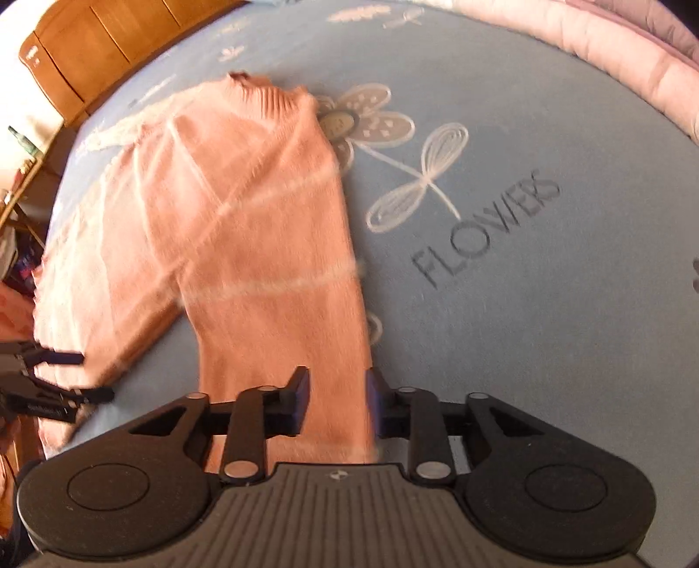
The surface at (71, 340) lies at roughly 28.5 cm from the camera.
In this image, the depth of the surface at (105, 232) is roughly 33.1 cm.
The surface at (433, 89) has a depth from the camera of 25.7 cm.
Relative to the camera, the surface at (423, 143) sits at a depth of 22.6 cm.
The depth of the surface at (170, 345) is 23.1 cm.
Measured point to point, the surface at (520, 323) and the surface at (396, 361) are 7.1 cm apart.
